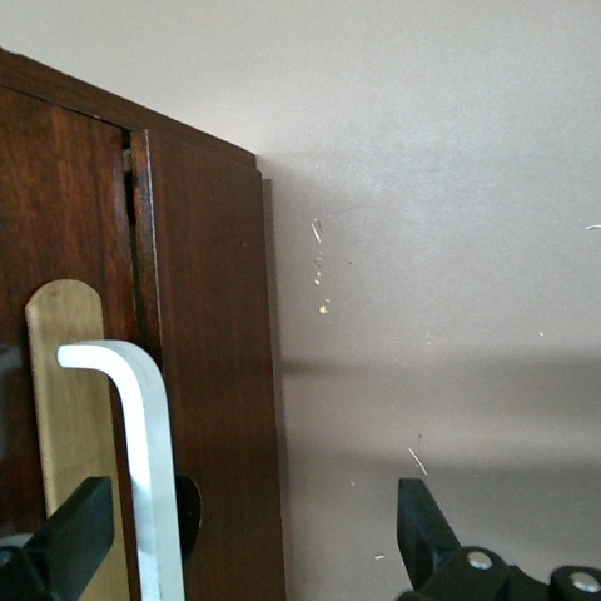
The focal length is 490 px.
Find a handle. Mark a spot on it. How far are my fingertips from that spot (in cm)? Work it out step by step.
Where the fingertips would meet: at (256, 489), depth ~ 16.4 cm
Handle: at (148, 438), depth ~ 14.7 cm
Ahead = object depth - fingertip depth = 14.7 - 16.4 = -1.7 cm
Right of the fingertips ~ -3.2 cm
Down from the fingertips ~ -2.2 cm
Straight-line distance = sqrt(ahead**2 + right**2 + down**2) = sqrt((-1.7)**2 + (-3.2)**2 + (-2.2)**2) = 4.2 cm
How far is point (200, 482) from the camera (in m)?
0.219
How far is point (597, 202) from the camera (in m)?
0.226
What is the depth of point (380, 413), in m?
0.279
